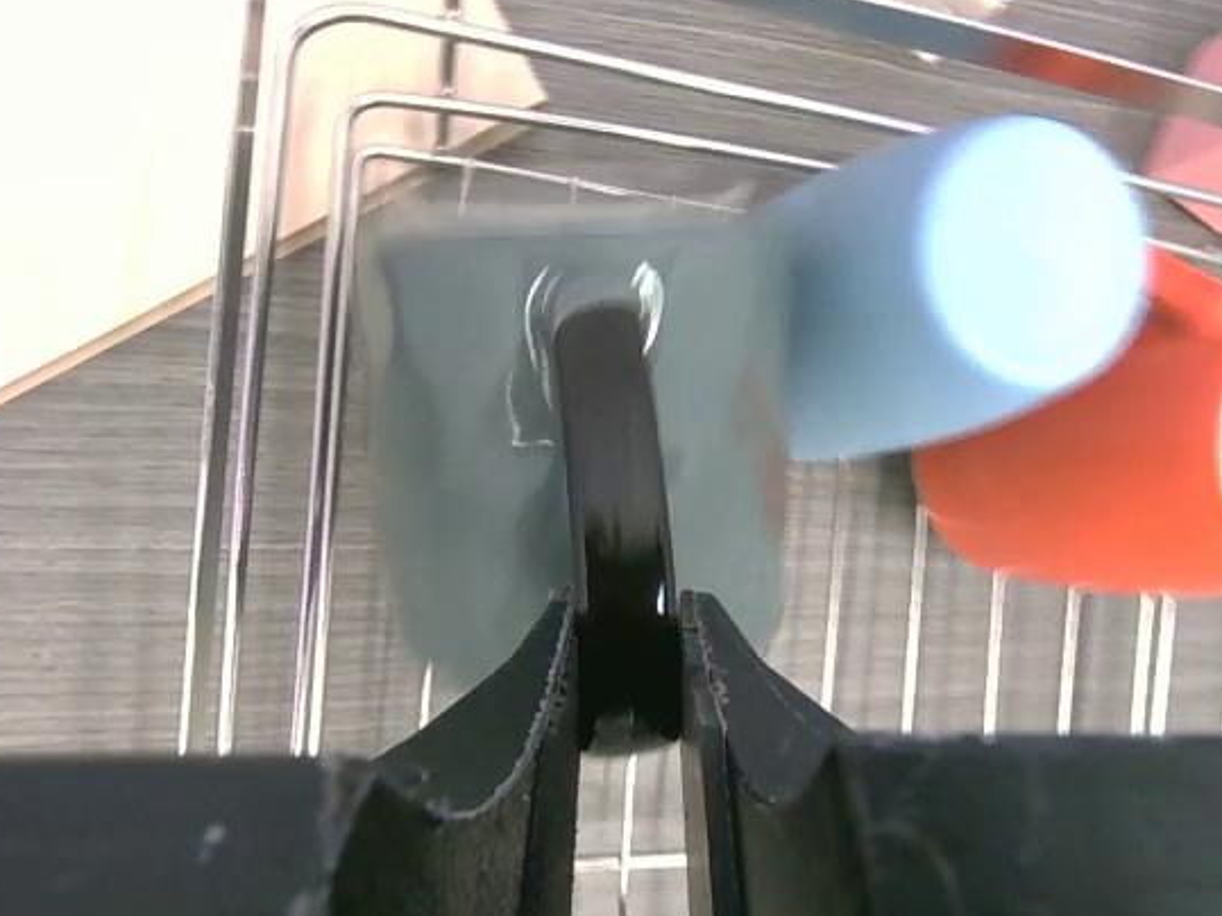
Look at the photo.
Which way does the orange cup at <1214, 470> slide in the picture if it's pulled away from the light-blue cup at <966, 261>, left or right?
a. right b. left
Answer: a
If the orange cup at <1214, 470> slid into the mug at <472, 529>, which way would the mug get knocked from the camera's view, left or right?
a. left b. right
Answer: a
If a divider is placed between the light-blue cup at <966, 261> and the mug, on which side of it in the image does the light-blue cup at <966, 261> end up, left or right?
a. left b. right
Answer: b
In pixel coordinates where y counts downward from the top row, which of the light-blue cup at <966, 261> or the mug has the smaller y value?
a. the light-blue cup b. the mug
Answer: a
